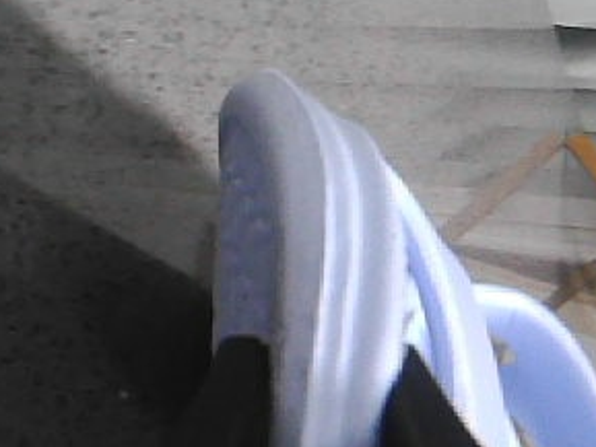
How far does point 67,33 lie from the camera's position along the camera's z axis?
0.717ft

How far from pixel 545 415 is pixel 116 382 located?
0.344ft

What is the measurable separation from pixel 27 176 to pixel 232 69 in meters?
0.09

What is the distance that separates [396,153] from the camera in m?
0.45

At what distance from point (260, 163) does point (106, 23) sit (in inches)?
4.72

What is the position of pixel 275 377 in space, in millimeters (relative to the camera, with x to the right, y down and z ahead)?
(-2, 16, 106)

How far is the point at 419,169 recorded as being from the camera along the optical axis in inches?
19.13

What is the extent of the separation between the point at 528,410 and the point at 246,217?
0.468ft

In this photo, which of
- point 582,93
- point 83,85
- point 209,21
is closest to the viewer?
point 83,85

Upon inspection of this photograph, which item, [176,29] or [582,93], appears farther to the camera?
[582,93]

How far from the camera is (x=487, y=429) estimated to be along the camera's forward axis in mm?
138

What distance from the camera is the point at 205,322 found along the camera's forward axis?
292 millimetres

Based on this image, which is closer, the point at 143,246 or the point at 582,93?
the point at 143,246

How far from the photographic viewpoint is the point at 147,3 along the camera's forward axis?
0.25 m

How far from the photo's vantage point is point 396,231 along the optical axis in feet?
0.38

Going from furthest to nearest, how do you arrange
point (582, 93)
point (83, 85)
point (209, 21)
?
point (582, 93) → point (209, 21) → point (83, 85)

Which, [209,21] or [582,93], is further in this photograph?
[582,93]

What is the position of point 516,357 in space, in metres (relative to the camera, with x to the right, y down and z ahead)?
(0.052, 0.032, 0.247)

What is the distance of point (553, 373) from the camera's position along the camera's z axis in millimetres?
250

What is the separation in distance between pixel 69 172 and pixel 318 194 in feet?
0.41

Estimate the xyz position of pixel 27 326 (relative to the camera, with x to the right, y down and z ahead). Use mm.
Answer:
(-56, 21, 218)

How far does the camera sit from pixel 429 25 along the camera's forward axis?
1.568 ft

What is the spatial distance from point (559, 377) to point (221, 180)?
13.3 cm
